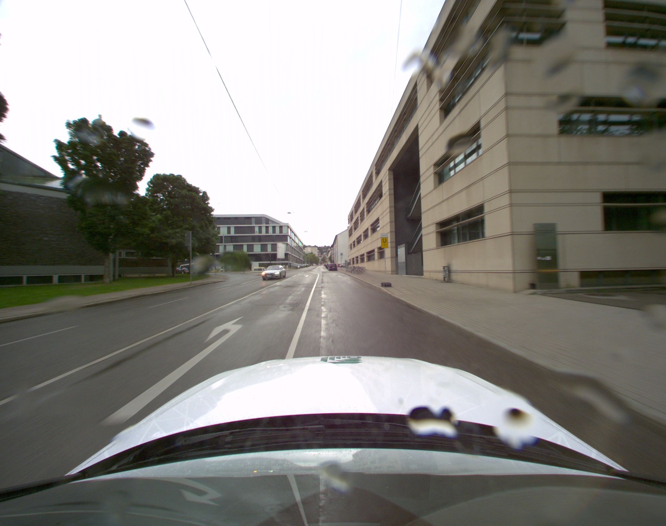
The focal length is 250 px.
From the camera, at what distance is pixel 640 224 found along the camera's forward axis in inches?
505

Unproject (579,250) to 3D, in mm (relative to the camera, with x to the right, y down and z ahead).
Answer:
(10444, -488, 10754)

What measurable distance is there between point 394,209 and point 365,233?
16643 mm

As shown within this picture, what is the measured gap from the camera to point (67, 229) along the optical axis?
23.1 meters

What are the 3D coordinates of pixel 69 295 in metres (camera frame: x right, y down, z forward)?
(-14.72, 1.85, 13.66)

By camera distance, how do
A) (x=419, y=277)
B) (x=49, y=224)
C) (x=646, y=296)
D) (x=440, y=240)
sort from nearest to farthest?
(x=646, y=296), (x=440, y=240), (x=419, y=277), (x=49, y=224)

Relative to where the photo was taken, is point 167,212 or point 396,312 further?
point 167,212

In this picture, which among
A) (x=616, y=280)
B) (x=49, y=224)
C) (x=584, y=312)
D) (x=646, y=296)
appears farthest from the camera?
(x=49, y=224)

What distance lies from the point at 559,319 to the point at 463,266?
27.7 feet

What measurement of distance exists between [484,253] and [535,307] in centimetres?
532

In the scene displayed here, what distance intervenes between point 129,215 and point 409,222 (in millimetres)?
29037

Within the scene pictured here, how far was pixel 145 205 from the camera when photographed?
72.6 ft

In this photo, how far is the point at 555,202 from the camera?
1078 centimetres

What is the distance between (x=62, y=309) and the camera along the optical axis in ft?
32.4

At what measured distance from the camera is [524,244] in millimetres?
10619

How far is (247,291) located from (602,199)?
60.4 feet

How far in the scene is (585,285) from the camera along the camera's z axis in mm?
10884

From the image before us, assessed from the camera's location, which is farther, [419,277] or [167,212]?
[167,212]

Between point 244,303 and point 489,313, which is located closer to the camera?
point 489,313

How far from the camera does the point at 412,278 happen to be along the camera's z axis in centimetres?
1982

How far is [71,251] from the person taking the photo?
76.1 feet

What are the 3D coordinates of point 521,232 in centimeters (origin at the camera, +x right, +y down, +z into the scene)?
(787, -124, 1065)

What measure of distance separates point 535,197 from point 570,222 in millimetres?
1853
